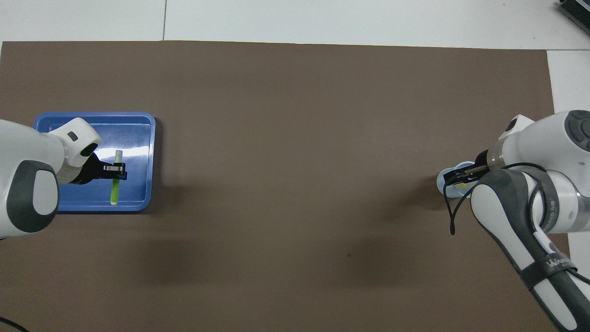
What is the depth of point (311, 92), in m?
0.919
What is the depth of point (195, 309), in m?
0.823
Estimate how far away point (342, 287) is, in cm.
84.0
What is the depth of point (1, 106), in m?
0.896
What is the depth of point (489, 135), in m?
0.896
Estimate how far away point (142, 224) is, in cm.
84.6
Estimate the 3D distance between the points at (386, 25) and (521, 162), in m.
0.603
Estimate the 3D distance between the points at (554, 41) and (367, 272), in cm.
88.2
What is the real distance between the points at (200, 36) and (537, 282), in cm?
95.0
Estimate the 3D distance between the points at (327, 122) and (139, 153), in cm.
53.0
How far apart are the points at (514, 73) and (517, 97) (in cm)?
7.3
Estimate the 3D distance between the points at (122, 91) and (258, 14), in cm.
45.5
